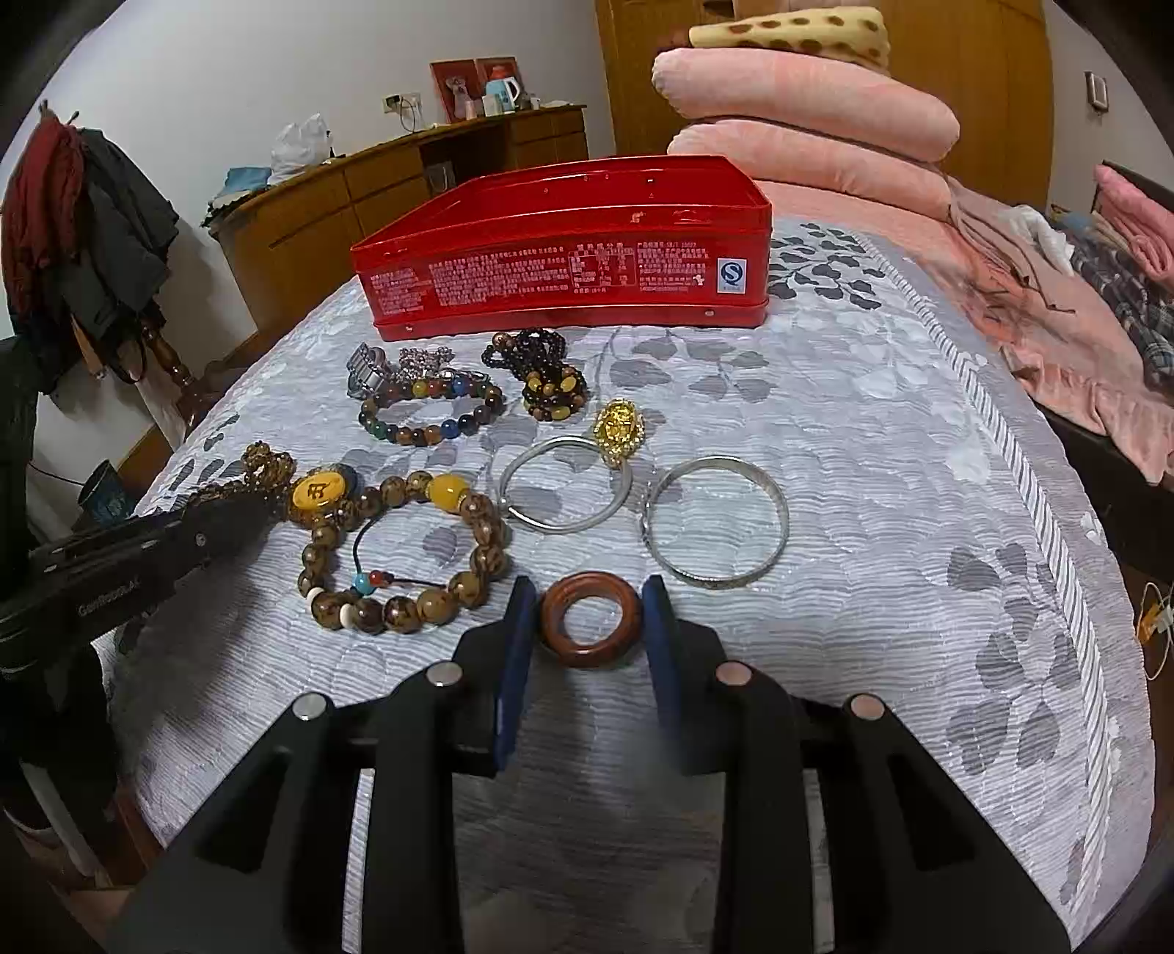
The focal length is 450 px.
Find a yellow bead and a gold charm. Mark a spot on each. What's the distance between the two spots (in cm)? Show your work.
Yellow bead: at (446, 488), depth ≈ 15.6 cm
Gold charm: at (617, 432), depth ≈ 17.2 cm
Offset across the image ≈ 6.5 cm
Depth offset = 17.2 − 15.6 = 1.6 cm
Total distance = √(offset across the image² + depth offset²) = √(6.5² + 1.6²) = 6.7 cm
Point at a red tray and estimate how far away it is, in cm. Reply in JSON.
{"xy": [633, 240], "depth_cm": 20.0}
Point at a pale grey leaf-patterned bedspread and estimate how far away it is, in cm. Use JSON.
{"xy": [947, 577], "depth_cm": 11.2}
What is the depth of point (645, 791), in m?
0.089
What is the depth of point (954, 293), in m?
0.512
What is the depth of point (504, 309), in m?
0.240
